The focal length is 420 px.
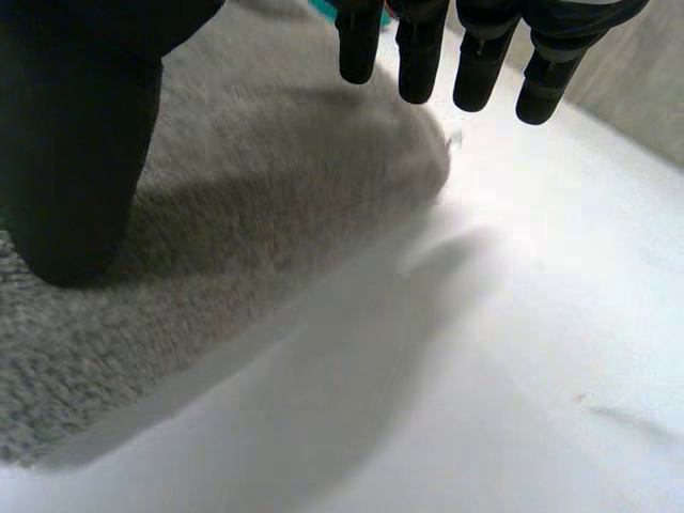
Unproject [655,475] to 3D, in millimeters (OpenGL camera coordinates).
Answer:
(115, -81, -152)

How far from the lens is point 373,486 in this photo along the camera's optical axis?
0.399ft

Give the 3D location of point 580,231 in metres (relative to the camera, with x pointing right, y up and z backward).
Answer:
(0.162, 0.014, -0.279)

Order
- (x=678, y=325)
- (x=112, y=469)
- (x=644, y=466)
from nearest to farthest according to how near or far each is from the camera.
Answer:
(x=112, y=469), (x=644, y=466), (x=678, y=325)

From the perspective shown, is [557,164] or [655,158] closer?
[557,164]

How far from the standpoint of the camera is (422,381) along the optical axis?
15.1 centimetres

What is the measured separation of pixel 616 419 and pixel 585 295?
2.99 inches

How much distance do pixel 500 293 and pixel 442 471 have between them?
0.098 meters

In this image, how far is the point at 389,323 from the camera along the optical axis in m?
0.168

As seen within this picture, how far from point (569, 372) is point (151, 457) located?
161 mm

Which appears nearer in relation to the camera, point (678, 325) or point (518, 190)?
point (678, 325)

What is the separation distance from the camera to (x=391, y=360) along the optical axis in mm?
155

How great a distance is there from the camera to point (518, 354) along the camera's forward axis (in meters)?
0.174

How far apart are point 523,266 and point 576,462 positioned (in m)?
0.104

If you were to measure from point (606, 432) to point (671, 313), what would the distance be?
0.413 ft

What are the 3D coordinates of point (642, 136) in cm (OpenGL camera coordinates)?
(40.3, 15.5, -55.1)

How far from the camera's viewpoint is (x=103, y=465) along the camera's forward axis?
0.117 meters

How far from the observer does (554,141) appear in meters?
0.413

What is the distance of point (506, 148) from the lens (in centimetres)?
34.8

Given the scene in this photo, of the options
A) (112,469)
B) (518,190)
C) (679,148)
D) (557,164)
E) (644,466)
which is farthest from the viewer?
(679,148)

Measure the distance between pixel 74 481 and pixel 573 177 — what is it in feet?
1.248

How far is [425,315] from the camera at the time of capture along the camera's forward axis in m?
0.175
